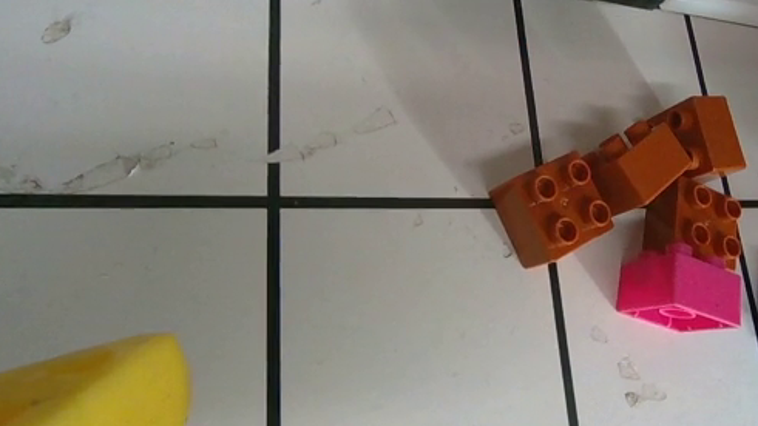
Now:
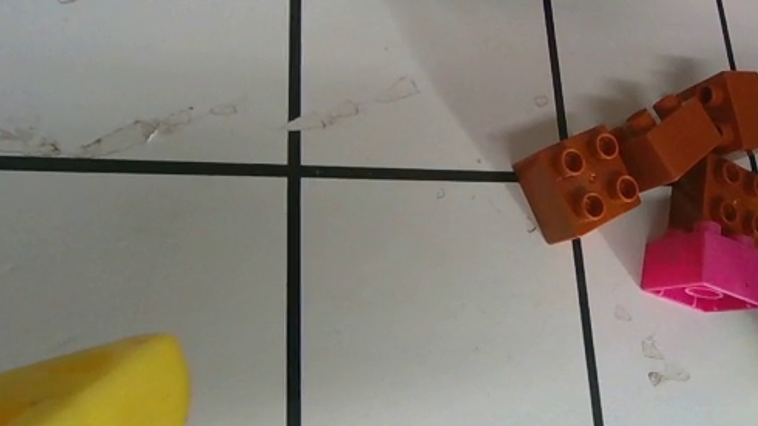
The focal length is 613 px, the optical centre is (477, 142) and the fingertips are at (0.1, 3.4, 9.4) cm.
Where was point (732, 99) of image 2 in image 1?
[701, 123]
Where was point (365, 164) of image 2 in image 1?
[343, 194]
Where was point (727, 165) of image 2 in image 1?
[698, 188]
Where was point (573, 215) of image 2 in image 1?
[547, 240]
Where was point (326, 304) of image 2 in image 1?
[306, 333]
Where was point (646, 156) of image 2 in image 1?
[617, 181]
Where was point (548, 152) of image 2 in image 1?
[522, 179]
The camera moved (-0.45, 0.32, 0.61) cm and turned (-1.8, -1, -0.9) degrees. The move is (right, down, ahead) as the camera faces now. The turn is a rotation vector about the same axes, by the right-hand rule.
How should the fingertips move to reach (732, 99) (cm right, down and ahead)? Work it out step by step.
Same point in image 1: (701, 123)
Lens distortion: small
Corrected for the turn = (701, 123) rotated by (1.8, 1, 0.9) degrees = (714, 107)
Shift in x = 714 − 732 = -18 px
Pixels from centre = 714 − 477 = 237 px
Depth = (focal length × move right − pixels from centre × move ahead) ÷ shift = (613 × (-0.45) − 237 × 0.61) ÷ (-18) = (-275.85 − 144.57) ÷ (-18) = -420.42 ÷ (-18) = 23.4 cm
Right of the camera = (x − centre x) × depth ÷ focal length = (732 − 477) × 23.4 ÷ 613 = 9.7 cm
Down from the camera = (y − centre y) × depth ÷ focal length = (99 − 142) × 23.4 ÷ 613 = -1.6 cm
Offset = (right, down, depth) − fingertips = (9.7, -1.6, 23.4) − (0.1, 3.4, 9.4) = (9.6, -5.0, 14.0) cm
Between the fingers? no
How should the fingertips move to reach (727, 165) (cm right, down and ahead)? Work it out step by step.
Same point in image 1: (698, 188)
Lens distortion: small
Corrected for the turn = (698, 188) rotated by (1.8, 1, 0.9) degrees = (709, 172)
Shift in x = 709 − 727 = -18 px
Pixels from centre = 709 − 477 = 232 px
Depth = (focal length × move right − pixels from centre × move ahead) ÷ shift = (613 × (-0.45) − 232 × 0.61) ÷ (-18) = (-275.85 − 141.52) ÷ (-18) = -417.37 ÷ (-18) = 23.2 cm
Right of the camera = (x − centre x) × depth ÷ focal length = (727 − 477) × 23.2 ÷ 613 = 9.5 cm
Down from the camera = (y − centre y) × depth ÷ focal length = (165 − 142) × 23.2 ÷ 613 = 0.9 cm
Offset = (right, down, depth) − fingertips = (9.5, 0.9, 23.2) − (0.1, 3.4, 9.4) = (9.4, -2.5, 13.8) cm
Between the fingers? no
